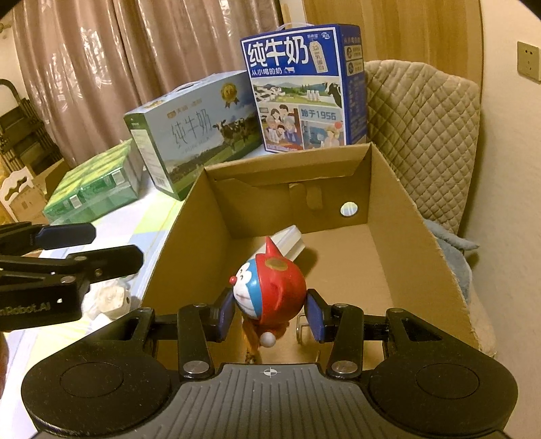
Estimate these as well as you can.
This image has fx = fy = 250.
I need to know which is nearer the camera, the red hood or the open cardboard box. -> Looking at the red hood and the open cardboard box, the camera sits closer to the red hood.
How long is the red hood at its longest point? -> Judging from the image, the red hood is about 0.039 meters long.
